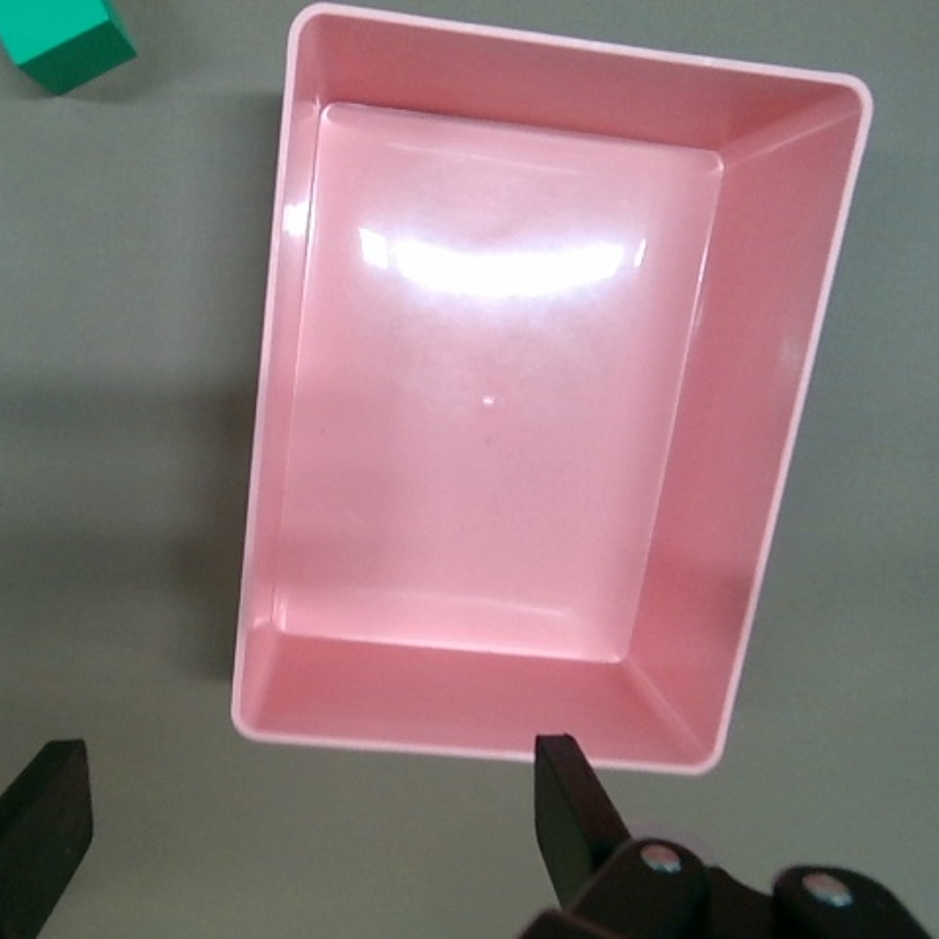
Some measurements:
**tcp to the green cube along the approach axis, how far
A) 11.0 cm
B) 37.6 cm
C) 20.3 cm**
C

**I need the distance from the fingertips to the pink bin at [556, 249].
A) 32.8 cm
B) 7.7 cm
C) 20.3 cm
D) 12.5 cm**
A

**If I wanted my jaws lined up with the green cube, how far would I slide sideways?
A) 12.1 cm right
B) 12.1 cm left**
B

